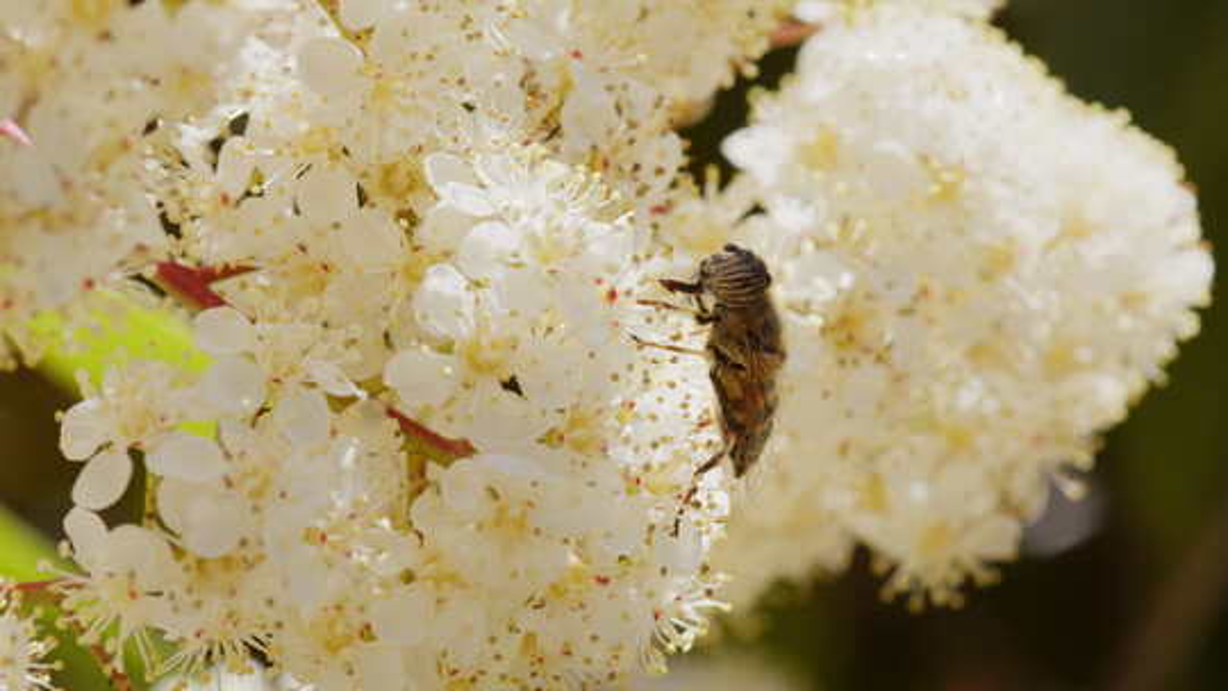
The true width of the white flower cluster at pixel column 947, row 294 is 2.4 cm.
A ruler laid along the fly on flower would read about 1.0 cm.
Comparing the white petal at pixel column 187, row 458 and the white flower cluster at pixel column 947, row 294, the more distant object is the white flower cluster.
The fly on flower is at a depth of 12.0 cm.
